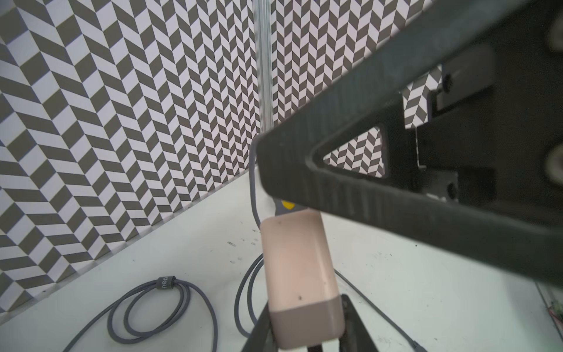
> Distance, the surface at (x=382, y=297) to the pink charger block @ (x=296, y=268)?
about 31.9cm
> Report the depth value at the pink charger block @ (x=296, y=268).
about 7.5cm
> Could you figure out which of the surface at (x=262, y=332) and the surface at (x=88, y=66) is farther away?
the surface at (x=88, y=66)
> What distance separates the surface at (x=227, y=18) from the camera?
about 44.6cm
> How much distance separates the camera from the surface at (x=325, y=103)?
about 4.7cm
